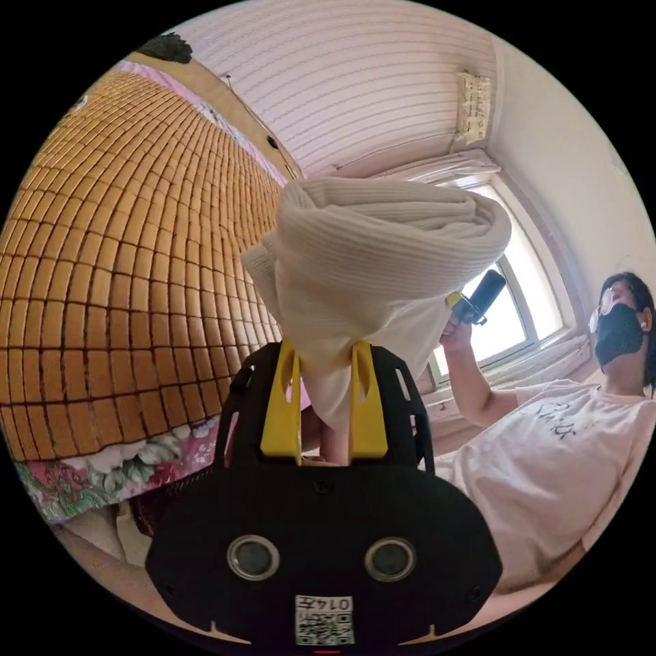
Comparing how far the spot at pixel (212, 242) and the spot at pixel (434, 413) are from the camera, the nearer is the spot at pixel (212, 242).
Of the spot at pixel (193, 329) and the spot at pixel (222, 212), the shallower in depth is the spot at pixel (193, 329).
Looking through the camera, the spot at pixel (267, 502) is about 1.6 in away.
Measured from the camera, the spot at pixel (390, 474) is 1.9 in away.
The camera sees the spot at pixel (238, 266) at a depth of 12.7 in.
